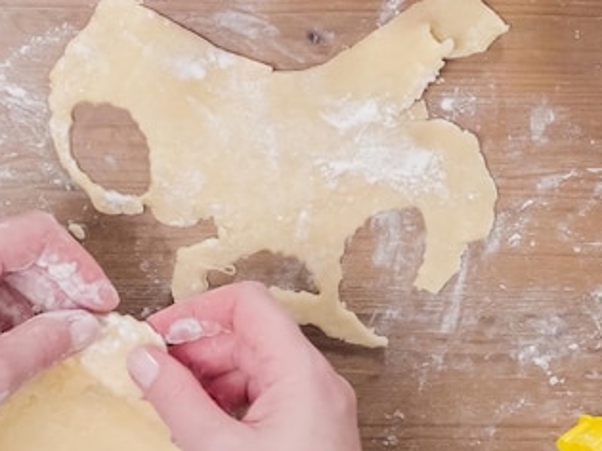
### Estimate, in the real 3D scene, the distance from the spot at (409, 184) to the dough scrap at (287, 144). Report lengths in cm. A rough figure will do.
Close to 7 cm.

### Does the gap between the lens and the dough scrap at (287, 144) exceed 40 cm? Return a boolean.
true

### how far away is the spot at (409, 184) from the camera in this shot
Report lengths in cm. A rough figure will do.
Depth: 101 cm.

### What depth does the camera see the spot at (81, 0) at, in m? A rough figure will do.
I'd say 1.01 m.

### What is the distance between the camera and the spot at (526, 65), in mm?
1017 mm, roughly.

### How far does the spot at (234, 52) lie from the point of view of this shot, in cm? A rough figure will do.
That's 101 cm.

